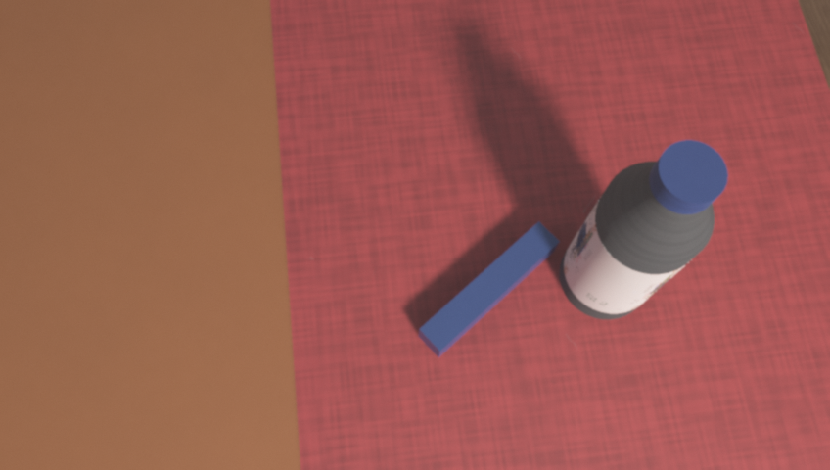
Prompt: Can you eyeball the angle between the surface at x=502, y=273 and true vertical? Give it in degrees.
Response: 90

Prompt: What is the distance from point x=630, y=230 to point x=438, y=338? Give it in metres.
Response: 0.133

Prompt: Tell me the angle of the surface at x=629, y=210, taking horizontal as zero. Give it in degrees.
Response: 65

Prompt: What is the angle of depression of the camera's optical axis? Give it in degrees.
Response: 70

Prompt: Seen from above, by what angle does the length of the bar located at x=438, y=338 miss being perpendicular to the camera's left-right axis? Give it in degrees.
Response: 43

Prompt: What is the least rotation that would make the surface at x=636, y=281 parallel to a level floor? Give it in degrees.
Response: 90

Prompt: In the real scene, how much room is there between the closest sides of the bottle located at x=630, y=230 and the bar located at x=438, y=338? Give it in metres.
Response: 0.006

